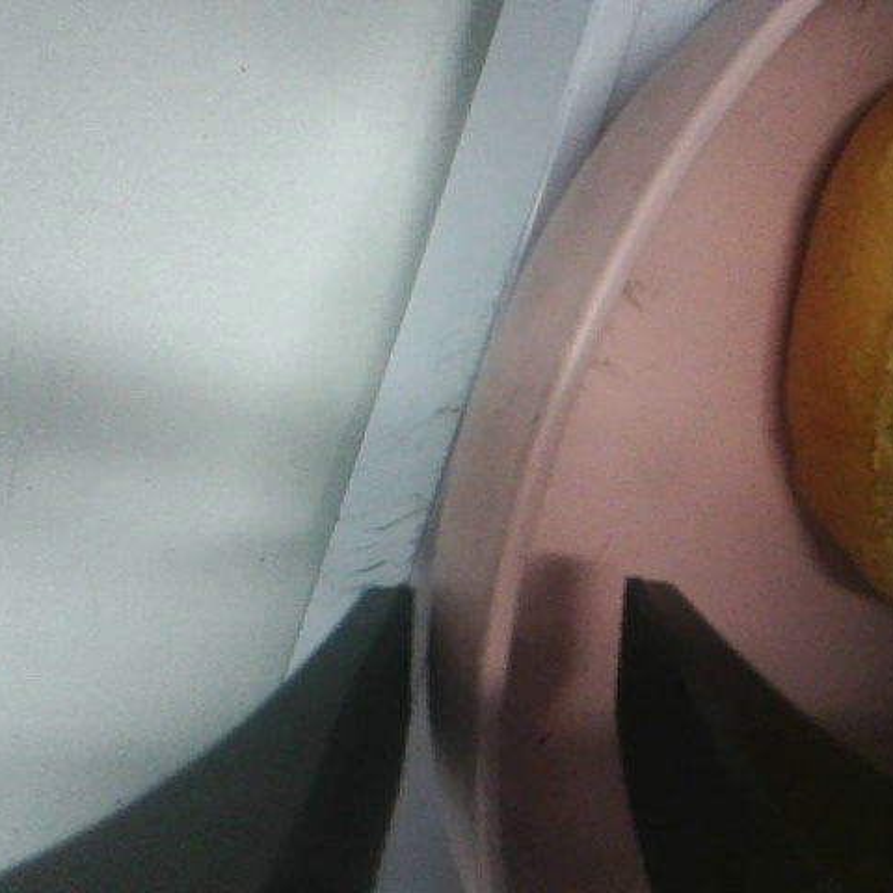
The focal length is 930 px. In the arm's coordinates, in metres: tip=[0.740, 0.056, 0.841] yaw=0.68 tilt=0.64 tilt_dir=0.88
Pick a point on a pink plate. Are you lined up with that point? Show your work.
Pink plate: pixel (622, 451)
Going straight down, the gripper lands at: (344, 539)
Offset right in the picture: about 0.032 m
Offset up in the picture: about 0.019 m
Picture right, in the arm's axes = (cos(yaw), sin(yaw)) = (cos(0.68), sin(0.68)) = (0.778, 0.629)
Picture up, in the arm's axes = (-sin(yaw), cos(yaw)) = (-0.629, 0.778)
Move = offset right * picture right + offset up * picture up = 0.032 * (0.778, 0.629) + 0.019 * (-0.629, 0.778) = (0.013, 0.035) m
New position = tip + move = (0.740, 0.056) + (0.013, 0.035) = (0.753, 0.091) m
Distance to move = sqrt(0.013^2 + 0.035^2) = 0.037 m
Lined up (within 0.02 m)? 0.037 >= 0.02, so no
